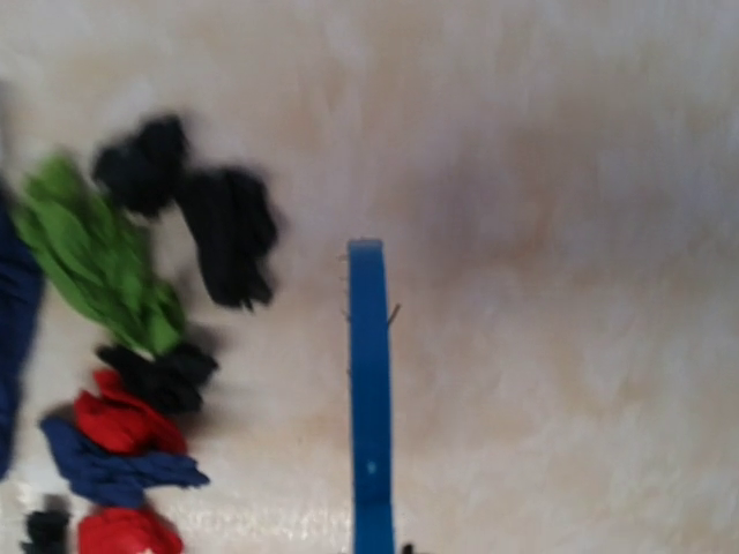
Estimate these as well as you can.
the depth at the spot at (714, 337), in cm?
26.2 cm

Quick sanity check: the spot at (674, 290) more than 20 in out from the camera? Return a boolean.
false

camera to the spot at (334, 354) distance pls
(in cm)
22.7 cm

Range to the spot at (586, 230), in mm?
249 mm

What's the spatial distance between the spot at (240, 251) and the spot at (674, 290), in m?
0.197 m

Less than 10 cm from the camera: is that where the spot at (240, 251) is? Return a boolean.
false

